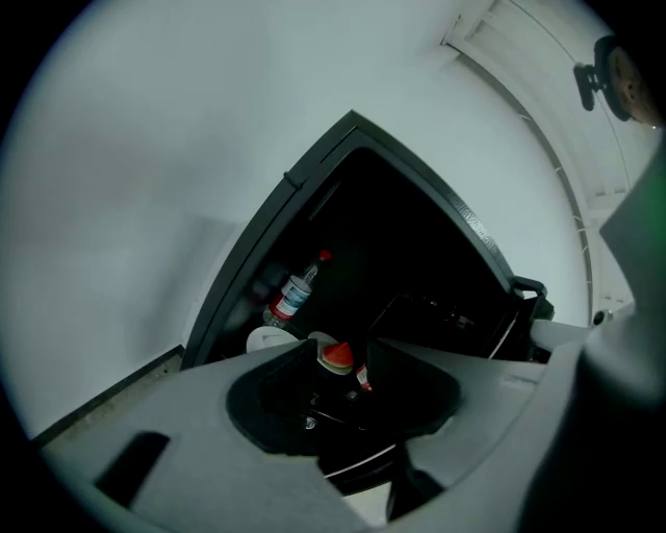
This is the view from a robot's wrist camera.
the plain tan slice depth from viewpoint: No plain tan slice in this image
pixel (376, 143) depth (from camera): 13.4 centimetres
